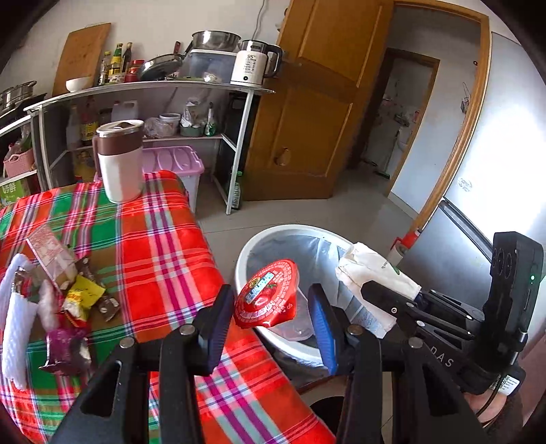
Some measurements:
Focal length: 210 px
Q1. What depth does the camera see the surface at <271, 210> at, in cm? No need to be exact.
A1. 136 cm

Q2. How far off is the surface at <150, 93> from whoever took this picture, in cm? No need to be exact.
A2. 87 cm

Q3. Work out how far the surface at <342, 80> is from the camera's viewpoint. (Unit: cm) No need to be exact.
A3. 101 cm

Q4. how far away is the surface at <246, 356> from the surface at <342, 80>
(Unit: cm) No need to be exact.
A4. 145 cm

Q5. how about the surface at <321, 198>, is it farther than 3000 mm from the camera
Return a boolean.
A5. false

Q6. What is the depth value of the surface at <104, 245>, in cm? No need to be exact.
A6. 23 cm

